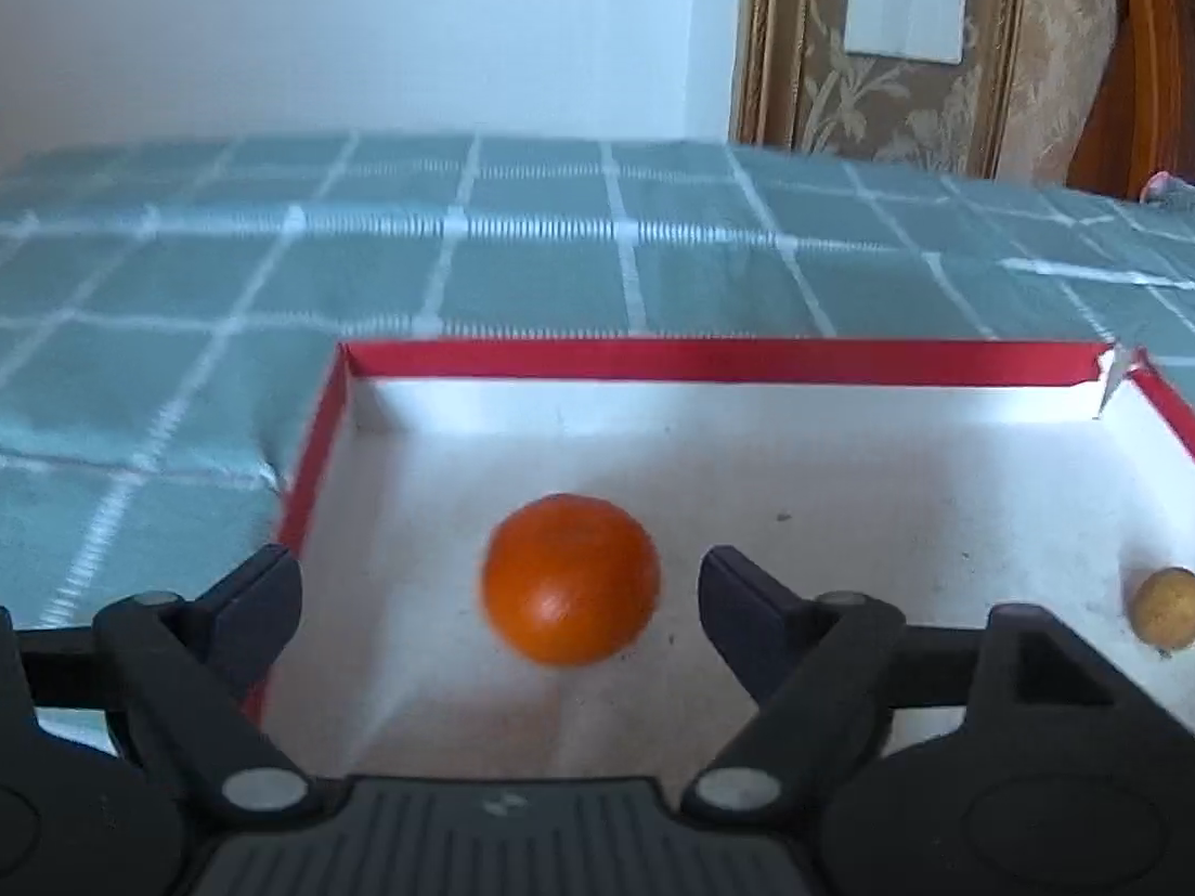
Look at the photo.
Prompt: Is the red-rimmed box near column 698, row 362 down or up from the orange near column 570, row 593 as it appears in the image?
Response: up

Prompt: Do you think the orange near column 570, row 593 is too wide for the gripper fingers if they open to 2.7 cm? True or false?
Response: true

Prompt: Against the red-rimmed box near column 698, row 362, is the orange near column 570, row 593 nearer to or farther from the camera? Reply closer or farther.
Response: closer

